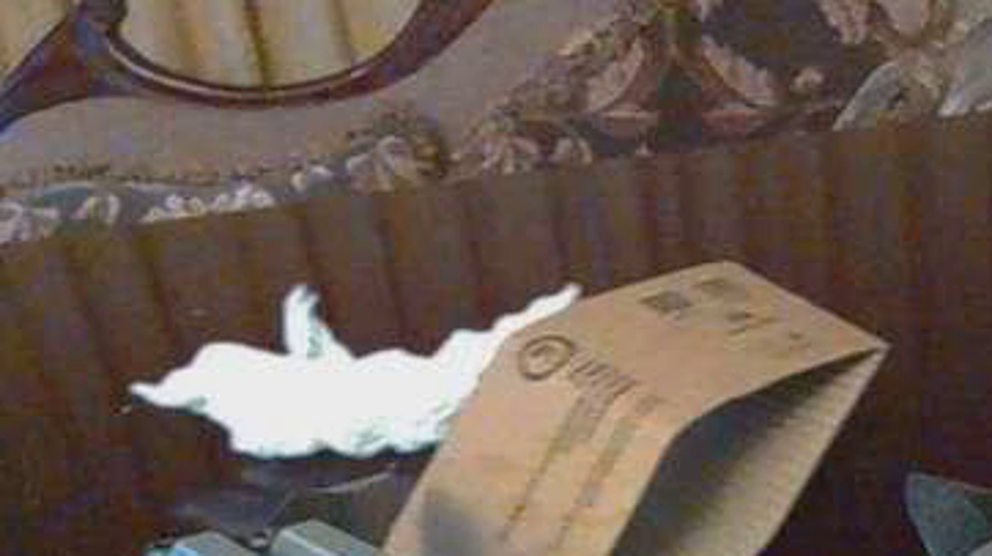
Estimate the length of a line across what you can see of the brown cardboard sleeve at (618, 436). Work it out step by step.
True span: about 7.0 cm
Edges: (496, 359), (774, 534)
Span in pixels = sqrt((774 - 496)^2 + (534 - 359)^2) = 328 px
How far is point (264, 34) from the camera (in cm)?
221.5
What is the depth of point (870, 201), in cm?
44.9
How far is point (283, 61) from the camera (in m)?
2.23
